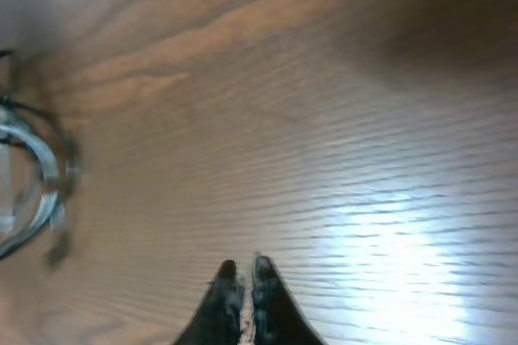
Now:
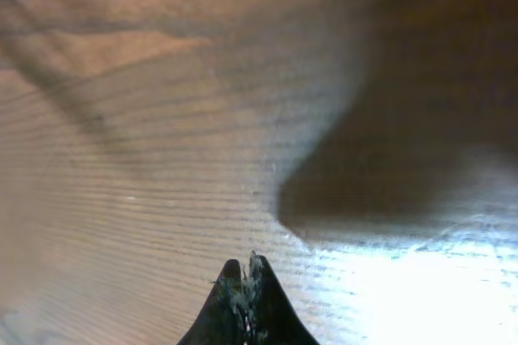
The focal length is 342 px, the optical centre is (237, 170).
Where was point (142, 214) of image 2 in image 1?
[82, 203]
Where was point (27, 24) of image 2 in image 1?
[28, 116]
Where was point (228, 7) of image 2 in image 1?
[96, 107]
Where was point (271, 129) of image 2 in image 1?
[118, 151]
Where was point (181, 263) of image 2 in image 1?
[102, 226]
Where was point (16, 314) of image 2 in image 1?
[22, 308]
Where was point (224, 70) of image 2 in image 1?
[100, 130]
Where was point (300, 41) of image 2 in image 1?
[118, 118]
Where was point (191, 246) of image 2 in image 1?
[104, 214]
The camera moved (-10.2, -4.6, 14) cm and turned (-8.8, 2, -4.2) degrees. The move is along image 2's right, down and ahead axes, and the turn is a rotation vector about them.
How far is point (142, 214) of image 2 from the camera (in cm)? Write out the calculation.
Same point in image 1: (82, 203)
Lens distortion: small
With the camera's turn undone = (82, 203) rotated by (8.8, -2, 4.2) degrees = (67, 138)
Disparity in y = 138 - 214 = -76 px
Pixels from centre = 138 - 170 = -32 px
Depth = (focal length * move down - pixels from centre * move ahead) / disparity = (342 * (-4.6) - (-32) * 14) / (-76) = (-1573.2 - (-448)) / (-76) = -1125.2 / (-76) = 14.8 cm
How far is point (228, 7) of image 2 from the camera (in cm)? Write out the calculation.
Same point in image 1: (96, 107)
Lens distortion: small
With the camera's turn undone = (96, 107) rotated by (8.8, -2, 4.2) degrees = (82, 38)
Disparity in x = 82 - 228 = -146 px
Pixels from centre = 82 - 237 = -155 px
Depth = (focal length * move right - pixels from centre * move ahead) / disparity = (342 * (-10.2) - (-155) * 14) / (-146) = (-3488.4 - (-2170)) / (-146) = -1318.4 / (-146) = 9.0 cm
